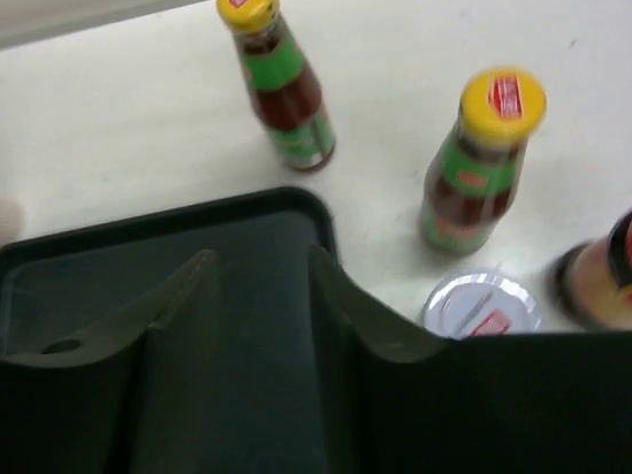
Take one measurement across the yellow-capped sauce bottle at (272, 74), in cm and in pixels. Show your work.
Actual size ≈ 4.2 cm
Edges: (247, 86), (306, 59)
Size in the image = √((306 − 247)² + (86 − 59)²) = 65 px
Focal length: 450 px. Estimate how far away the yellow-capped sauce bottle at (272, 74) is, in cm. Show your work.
Depth = focal length × actual size ÷ size in the image = 450 × 4.2 ÷ 65 = 29.1 cm
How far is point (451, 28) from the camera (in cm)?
41.7
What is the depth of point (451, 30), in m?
0.416
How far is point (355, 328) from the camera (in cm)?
8.1
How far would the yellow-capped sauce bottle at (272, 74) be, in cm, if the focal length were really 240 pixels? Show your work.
Depth = focal length × actual size ÷ size in the image = 240 × 4.2 ÷ 65 = 15.5 cm
